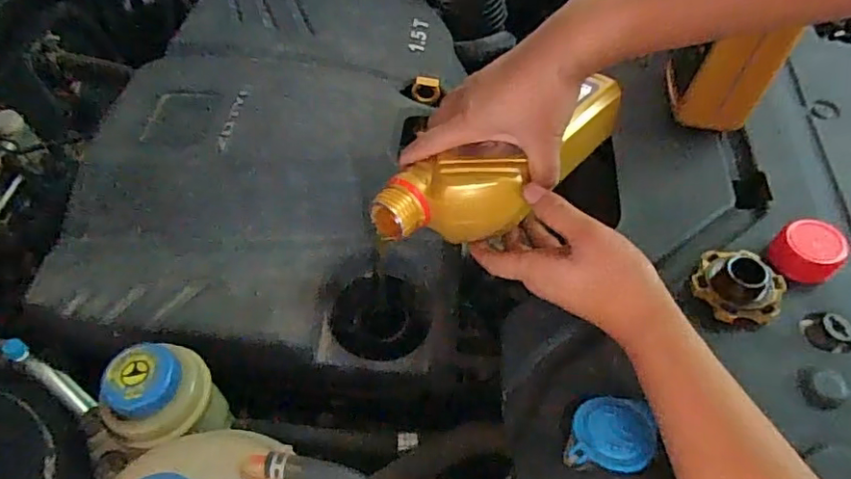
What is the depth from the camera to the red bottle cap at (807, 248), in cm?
43.0
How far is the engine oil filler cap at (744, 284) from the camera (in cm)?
41.6
